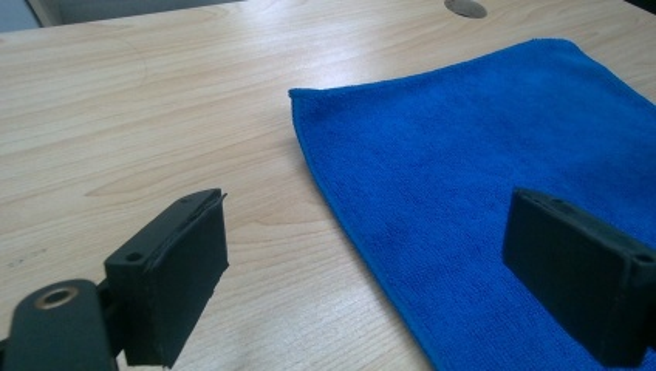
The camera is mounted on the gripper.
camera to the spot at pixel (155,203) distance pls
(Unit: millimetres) Around 176 millimetres.
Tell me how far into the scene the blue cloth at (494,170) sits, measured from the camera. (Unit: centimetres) Estimated at 21.5 centimetres.
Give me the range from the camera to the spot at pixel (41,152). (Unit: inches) The camera is 7.4 inches from the spot at pixel (41,152).
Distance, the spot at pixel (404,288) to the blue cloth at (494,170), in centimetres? Approximately 10.6 centimetres.
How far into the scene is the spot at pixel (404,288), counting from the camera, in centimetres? Looks like 16.2 centimetres.
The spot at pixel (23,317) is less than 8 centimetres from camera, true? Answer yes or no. yes
